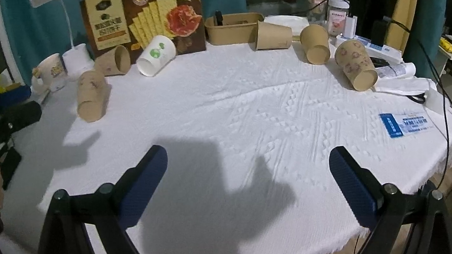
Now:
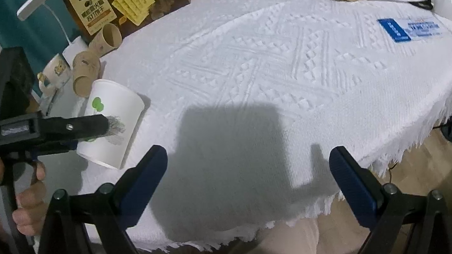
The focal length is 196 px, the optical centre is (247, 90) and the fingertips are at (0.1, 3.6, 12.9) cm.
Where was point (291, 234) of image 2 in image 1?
out of view
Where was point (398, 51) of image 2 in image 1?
[391, 146]
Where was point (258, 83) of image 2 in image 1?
[284, 164]
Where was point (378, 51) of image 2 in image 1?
[377, 145]
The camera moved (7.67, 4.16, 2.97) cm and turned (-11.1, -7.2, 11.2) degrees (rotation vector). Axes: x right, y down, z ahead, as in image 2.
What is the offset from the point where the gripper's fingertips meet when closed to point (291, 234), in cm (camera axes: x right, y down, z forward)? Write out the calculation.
Match in image 1: out of view, so can't triangulate
Estimated depth ~ 26.7 cm
Right of the camera ~ 7.7 cm
Down from the camera ~ 25.3 cm
From the fingertips = (right, down, depth) - fingertips = (7.7, 25.3, 26.7) - (0.1, 3.6, 12.9) = (7.6, 21.7, 13.8) cm
Would the fingertips close on that exact spot? no
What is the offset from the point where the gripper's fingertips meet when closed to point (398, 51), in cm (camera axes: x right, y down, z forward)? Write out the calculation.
Match in image 1: (391, 146)
Lens distortion: too large to triangulate
Estimated depth ~ 17.5 cm
Right of the camera ~ 17.6 cm
Down from the camera ~ -4.5 cm
From the fingertips = (right, down, depth) - fingertips = (17.6, -4.5, 17.5) - (0.1, 3.6, 12.9) = (17.5, -8.1, 4.6) cm
Would the fingertips close on that exact spot? no
